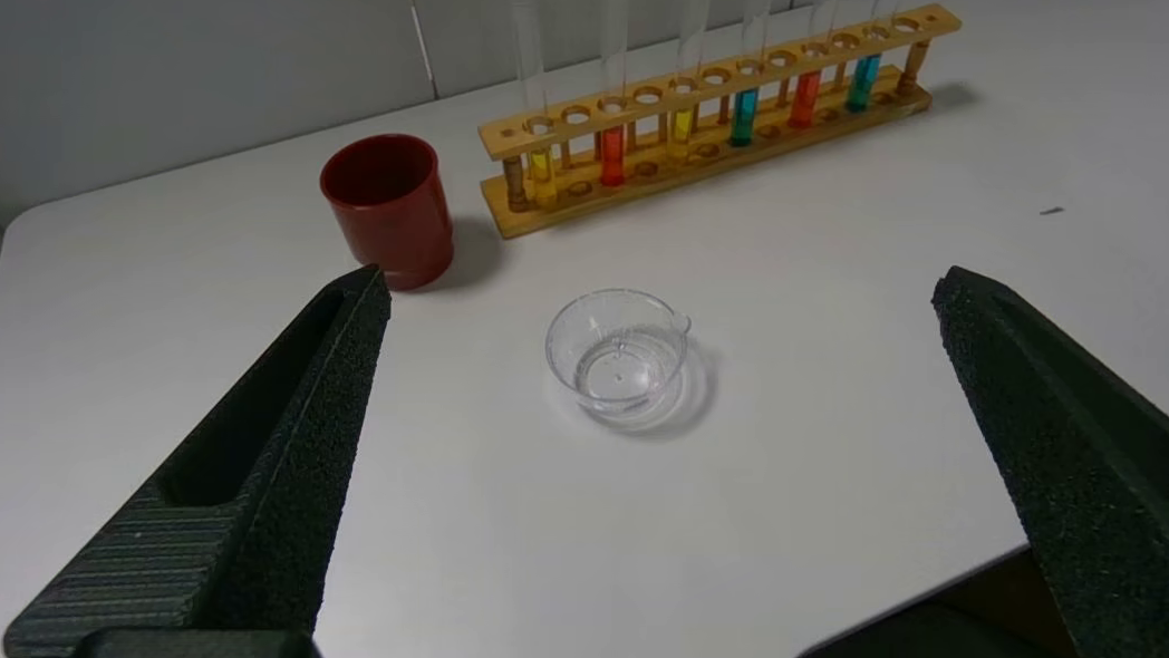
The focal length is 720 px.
<question>Judging by the image, how wide do you think the dark red cup is? Answer in a sentence.</question>
<answer>The real width of the dark red cup is roughly 7.5 cm.</answer>
<question>How long is it, the dark red cup? Answer in a sentence.</question>
<answer>The longest measurement of the dark red cup is around 11.2 cm.</answer>
